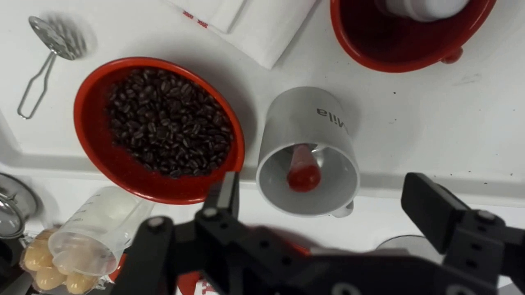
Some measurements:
(1) Which lies at the greater depth: the pale grey mug or the red bowl?
Solution: The red bowl.
(2) Hey, how wide's the pale grey mug, in cm? A rough figure will do.
Solution: 7 cm.
(3) Can you estimate how long the pale grey mug is, in cm? A rough figure will do.
Solution: 12 cm.
